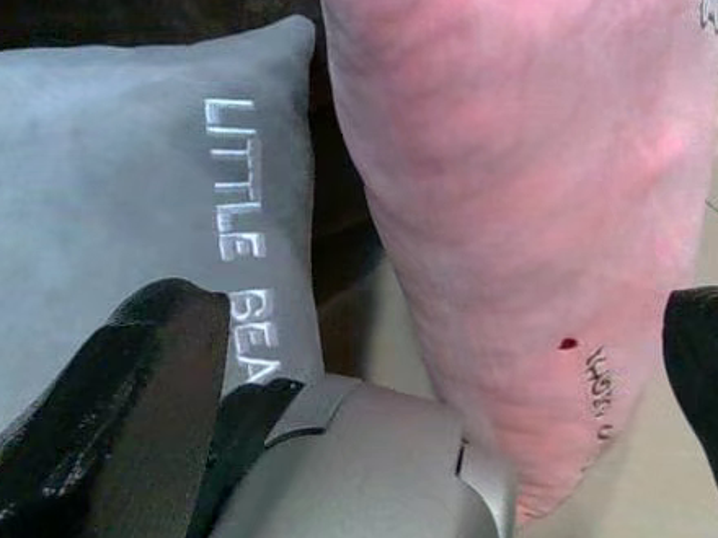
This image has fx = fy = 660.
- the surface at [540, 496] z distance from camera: 42 cm.
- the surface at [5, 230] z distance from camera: 25 cm.
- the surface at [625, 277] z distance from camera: 32 cm.
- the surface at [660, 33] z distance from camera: 26 cm.
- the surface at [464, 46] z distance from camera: 21 cm.
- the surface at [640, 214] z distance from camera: 30 cm.
